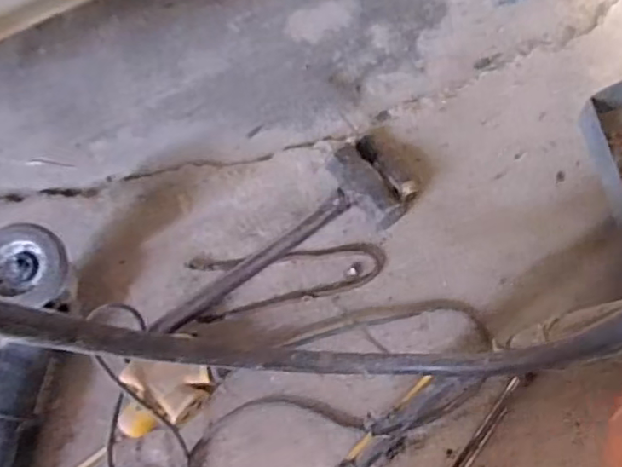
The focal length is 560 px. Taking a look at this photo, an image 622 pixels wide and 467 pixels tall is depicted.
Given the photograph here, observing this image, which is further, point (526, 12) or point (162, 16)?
point (162, 16)

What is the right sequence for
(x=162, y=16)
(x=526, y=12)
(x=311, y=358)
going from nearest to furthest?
(x=311, y=358)
(x=526, y=12)
(x=162, y=16)

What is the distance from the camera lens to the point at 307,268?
683 mm

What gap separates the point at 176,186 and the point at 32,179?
0.622ft

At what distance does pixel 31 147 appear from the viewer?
831 millimetres

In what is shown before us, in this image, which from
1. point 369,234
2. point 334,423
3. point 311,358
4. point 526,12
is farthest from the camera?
point 526,12

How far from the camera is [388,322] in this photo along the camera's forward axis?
633 mm

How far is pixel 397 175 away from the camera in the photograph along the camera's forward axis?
2.231 feet

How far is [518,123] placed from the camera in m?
0.709

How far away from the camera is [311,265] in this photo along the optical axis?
26.92 inches

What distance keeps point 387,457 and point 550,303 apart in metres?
0.258

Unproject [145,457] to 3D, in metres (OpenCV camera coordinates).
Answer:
(-0.177, 0.249, 0.631)

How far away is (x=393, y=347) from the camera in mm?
624

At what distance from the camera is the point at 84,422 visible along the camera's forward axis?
663 millimetres

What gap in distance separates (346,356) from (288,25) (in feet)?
1.692

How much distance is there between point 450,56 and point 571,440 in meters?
0.522

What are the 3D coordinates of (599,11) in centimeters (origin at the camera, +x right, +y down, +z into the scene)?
(40.4, -30.7, 76.7)

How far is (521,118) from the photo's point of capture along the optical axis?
0.712 m

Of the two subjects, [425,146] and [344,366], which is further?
[425,146]

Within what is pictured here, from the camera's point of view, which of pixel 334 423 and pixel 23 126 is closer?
pixel 334 423

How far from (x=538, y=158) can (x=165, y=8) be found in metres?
0.546

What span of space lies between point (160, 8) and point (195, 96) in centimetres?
14.8

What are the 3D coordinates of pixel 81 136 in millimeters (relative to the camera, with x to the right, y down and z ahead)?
(-283, -115, 819)
